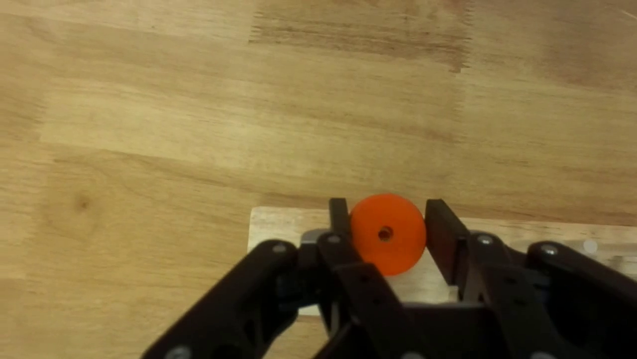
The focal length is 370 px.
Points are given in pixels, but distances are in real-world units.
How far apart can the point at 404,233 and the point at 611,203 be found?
0.14 metres

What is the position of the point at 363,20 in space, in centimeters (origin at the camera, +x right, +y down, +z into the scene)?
(2.7, -10.0, 22.8)

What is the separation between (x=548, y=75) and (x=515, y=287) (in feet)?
0.60

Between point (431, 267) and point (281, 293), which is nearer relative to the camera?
point (281, 293)

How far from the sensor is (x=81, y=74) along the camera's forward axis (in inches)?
8.56

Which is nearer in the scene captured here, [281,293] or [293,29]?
[281,293]

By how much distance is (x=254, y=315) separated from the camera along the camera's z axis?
9.5cm

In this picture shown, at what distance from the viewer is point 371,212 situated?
16.8cm

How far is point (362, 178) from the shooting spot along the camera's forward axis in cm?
20.9

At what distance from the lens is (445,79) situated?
0.726 feet

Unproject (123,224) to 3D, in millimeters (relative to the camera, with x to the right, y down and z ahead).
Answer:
(-108, 23, 201)

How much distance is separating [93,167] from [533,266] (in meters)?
0.22

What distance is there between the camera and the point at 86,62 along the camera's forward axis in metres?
0.22

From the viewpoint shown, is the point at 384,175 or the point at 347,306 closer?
the point at 347,306

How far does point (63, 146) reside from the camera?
209 millimetres

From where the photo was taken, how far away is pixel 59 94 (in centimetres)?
21.5

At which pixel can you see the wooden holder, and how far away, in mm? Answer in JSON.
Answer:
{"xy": [283, 224], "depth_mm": 193}

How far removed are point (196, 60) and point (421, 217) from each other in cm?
15.9
